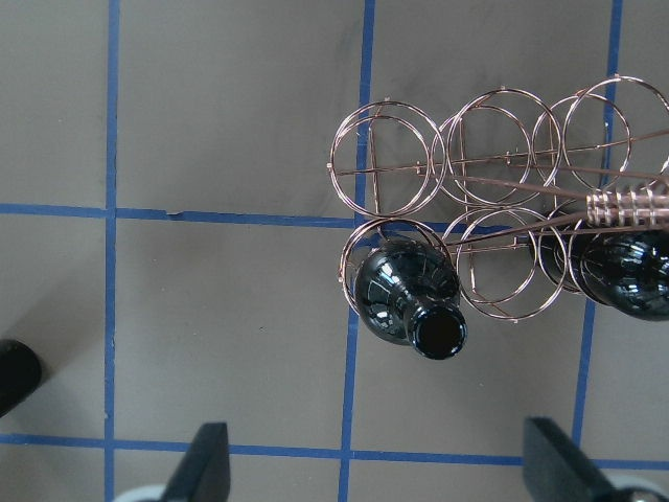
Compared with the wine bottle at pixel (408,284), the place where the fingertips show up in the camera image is lower.
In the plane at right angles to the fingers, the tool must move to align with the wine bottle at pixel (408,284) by 32 mm right and 24 mm up.
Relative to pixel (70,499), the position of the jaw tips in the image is higher.
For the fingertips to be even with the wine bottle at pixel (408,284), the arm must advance 144 mm.
